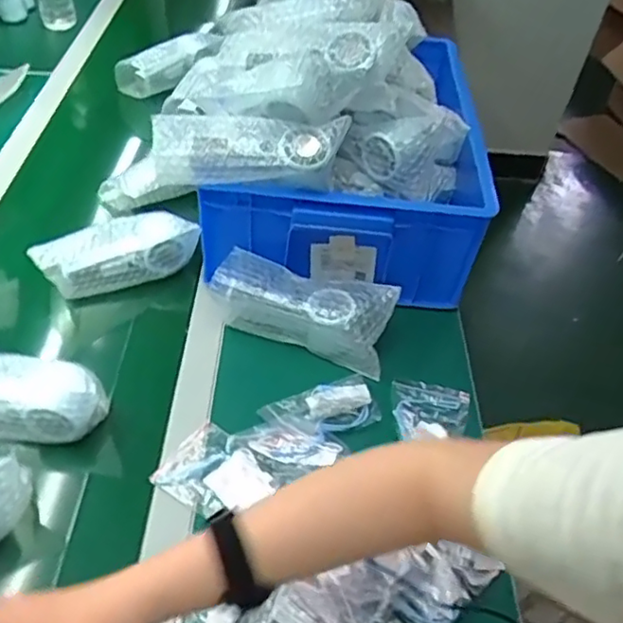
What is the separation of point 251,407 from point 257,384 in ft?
0.105

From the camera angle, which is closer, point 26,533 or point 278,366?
point 26,533

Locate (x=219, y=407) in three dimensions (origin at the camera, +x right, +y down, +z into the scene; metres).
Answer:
(-0.116, 0.121, 0.782)

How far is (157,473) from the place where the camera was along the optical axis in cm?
61.0

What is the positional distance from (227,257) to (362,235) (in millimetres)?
163

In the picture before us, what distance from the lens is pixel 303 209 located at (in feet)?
2.253

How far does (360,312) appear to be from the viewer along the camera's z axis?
69.1cm

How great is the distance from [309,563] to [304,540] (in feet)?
0.051

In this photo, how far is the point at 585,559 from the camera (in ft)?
0.836

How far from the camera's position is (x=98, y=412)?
64.8cm

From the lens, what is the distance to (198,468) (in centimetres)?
61.0

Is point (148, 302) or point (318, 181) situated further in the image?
point (148, 302)

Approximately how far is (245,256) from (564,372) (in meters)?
1.312

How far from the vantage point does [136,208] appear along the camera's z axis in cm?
88.6

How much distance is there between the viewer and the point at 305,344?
28.92 inches

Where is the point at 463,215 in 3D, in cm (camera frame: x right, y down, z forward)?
(16.8, -10.6, 68.4)

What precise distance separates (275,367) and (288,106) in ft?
0.997

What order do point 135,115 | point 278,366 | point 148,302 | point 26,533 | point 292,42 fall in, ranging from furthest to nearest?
1. point 135,115
2. point 148,302
3. point 278,366
4. point 292,42
5. point 26,533

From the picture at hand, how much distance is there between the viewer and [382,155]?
27.97 inches

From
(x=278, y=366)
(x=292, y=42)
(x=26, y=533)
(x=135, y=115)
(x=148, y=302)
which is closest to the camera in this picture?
(x=26, y=533)

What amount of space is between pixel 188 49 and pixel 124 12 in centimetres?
74.6

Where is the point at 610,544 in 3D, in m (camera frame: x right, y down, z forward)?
(0.115, 0.090, 0.238)

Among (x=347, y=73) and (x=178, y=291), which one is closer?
(x=347, y=73)
